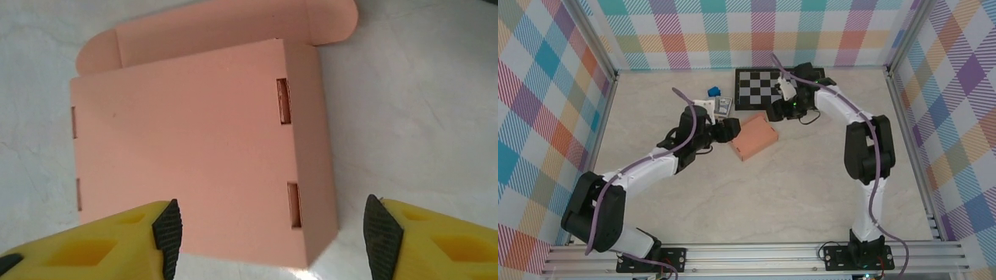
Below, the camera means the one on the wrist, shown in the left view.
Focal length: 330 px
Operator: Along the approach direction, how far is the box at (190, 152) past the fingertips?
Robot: 6.8 centimetres
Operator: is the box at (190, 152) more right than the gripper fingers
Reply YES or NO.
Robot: NO
